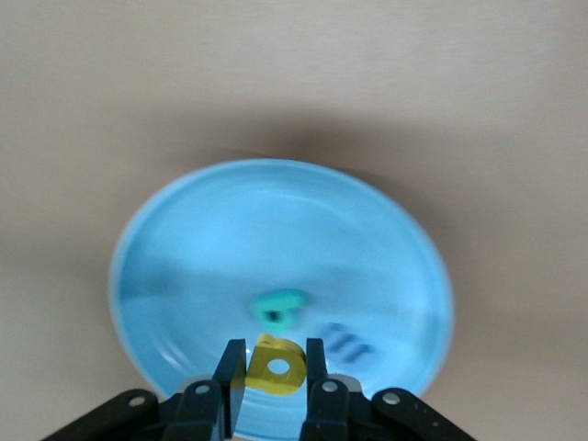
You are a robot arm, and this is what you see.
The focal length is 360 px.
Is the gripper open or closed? It is partly closed, with its fingers gripping a small object.
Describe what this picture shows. A black gripper holds a small yellow piece with a round hole above a round blue plate, which has a small teal piece and a darker blue piece on it and sits on a plain pale surface.
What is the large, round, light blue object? A plate
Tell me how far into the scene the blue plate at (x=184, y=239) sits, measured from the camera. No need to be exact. 9 inches
